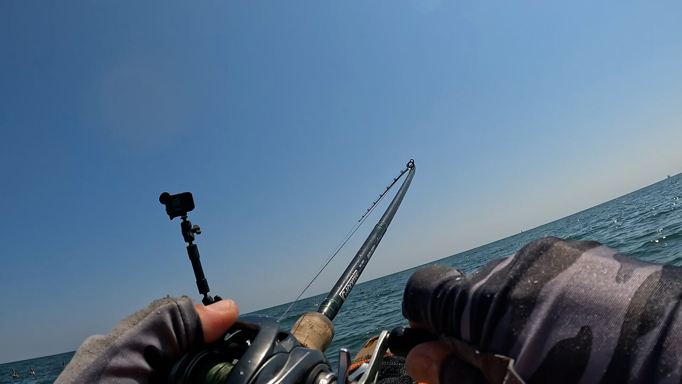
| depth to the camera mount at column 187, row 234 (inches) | 49.0 |
